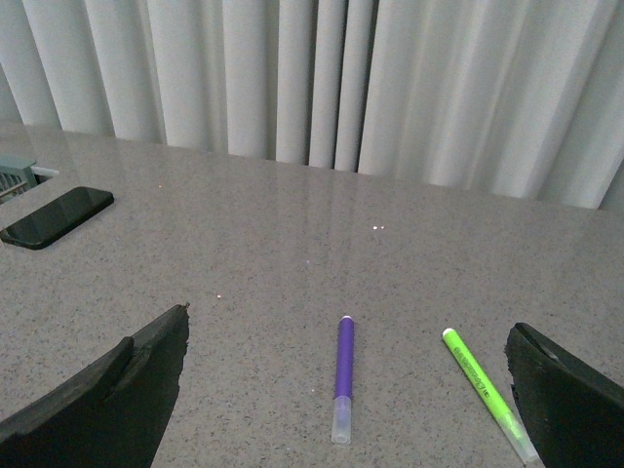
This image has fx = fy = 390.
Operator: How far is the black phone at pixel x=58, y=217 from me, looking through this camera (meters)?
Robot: Somewhere near 0.551 meters.
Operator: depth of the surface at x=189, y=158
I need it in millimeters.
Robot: Close to 775 millimeters.
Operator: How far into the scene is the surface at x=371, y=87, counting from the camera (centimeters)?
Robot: Somewhere near 63.0 centimeters.
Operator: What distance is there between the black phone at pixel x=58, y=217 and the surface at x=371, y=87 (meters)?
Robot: I'd say 0.513 meters.
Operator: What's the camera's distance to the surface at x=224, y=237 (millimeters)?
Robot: Depth: 544 millimeters.
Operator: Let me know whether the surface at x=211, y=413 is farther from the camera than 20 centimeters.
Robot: yep
